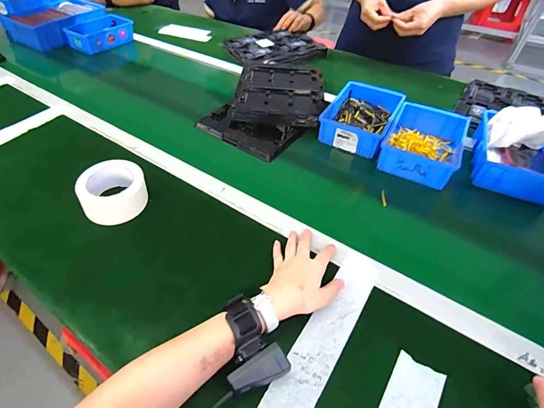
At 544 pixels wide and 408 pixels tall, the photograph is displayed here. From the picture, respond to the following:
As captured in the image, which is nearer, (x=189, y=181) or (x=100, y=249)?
(x=100, y=249)

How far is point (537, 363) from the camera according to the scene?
47.9 cm

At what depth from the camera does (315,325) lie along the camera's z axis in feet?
1.549

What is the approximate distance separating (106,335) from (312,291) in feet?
0.901

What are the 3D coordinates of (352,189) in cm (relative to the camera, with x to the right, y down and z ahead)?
(18.7, -3.7, 83.5)

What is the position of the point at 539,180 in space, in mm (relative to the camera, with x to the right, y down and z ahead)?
(467, -46, 657)

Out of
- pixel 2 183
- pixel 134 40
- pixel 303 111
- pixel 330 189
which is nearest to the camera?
pixel 2 183

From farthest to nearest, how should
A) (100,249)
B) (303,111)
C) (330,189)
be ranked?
(330,189) > (303,111) > (100,249)

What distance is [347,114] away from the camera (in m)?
0.813

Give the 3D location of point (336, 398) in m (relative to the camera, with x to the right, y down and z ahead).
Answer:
(0.070, 0.221, 0.413)

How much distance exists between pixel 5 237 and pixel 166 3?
153.4cm

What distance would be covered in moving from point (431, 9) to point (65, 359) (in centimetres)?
150.7

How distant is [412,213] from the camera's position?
786 mm

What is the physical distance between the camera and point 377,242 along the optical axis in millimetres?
847

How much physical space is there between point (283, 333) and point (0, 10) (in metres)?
1.333

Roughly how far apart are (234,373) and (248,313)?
0.064 metres

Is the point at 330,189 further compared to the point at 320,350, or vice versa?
the point at 330,189

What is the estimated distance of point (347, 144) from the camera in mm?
735

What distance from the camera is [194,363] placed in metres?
0.367

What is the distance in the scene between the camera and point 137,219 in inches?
21.93

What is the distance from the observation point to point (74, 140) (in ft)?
2.074

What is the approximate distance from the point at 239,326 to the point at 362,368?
16.4 centimetres

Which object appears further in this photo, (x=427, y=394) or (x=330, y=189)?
(x=330, y=189)
